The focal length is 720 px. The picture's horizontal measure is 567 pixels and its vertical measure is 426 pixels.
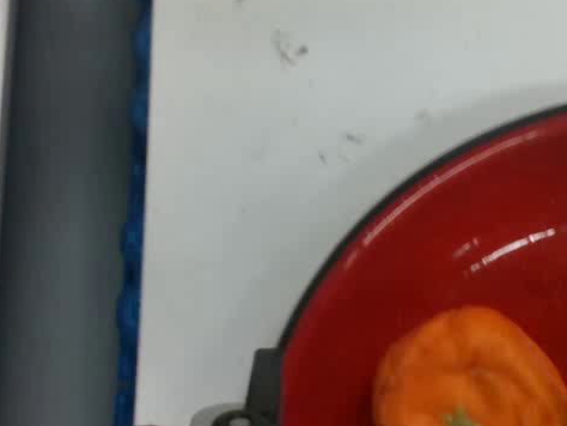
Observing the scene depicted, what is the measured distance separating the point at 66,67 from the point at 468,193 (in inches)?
7.20

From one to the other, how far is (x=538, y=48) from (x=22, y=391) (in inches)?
9.23

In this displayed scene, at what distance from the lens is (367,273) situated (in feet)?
0.74

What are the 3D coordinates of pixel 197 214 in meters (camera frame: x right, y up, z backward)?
(-0.033, -0.001, -0.280)

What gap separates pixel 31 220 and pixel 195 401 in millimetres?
105

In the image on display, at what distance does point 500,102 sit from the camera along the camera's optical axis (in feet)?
0.84

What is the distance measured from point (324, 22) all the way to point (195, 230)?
0.310ft

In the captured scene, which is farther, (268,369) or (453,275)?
(453,275)

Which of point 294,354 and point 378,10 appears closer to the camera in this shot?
point 294,354

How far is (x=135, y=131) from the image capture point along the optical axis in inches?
11.87

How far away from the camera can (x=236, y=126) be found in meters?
0.28

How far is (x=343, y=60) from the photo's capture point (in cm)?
27.6

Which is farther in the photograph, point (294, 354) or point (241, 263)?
point (241, 263)

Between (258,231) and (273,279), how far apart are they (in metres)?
0.02

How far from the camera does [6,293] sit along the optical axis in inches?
11.87

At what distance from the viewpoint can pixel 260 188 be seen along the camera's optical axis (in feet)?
0.90

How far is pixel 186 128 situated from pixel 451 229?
11.5 centimetres

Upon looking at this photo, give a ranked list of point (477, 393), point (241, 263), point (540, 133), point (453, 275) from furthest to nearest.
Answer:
point (241, 263) → point (453, 275) → point (540, 133) → point (477, 393)

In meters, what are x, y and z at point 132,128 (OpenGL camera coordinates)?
(-0.062, 0.034, -0.302)

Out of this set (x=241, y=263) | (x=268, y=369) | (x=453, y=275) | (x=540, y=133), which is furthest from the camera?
(x=241, y=263)

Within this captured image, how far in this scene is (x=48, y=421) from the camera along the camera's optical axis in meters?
0.28

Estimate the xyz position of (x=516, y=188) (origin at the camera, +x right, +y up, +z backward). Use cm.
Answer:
(7.4, 0.8, -22.9)

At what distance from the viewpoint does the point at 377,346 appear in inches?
9.29
